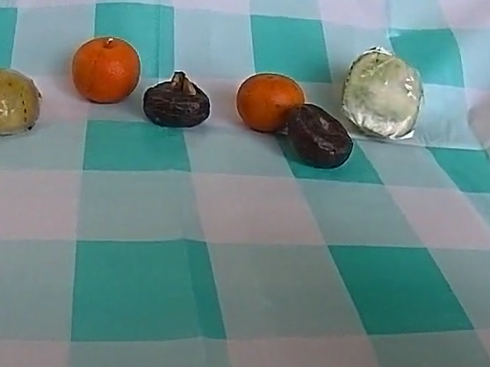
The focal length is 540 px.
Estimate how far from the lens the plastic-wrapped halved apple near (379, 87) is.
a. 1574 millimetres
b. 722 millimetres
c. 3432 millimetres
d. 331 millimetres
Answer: d
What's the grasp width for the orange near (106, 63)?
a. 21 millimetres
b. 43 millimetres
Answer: b
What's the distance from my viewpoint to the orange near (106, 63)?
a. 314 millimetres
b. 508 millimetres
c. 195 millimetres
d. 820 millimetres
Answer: a
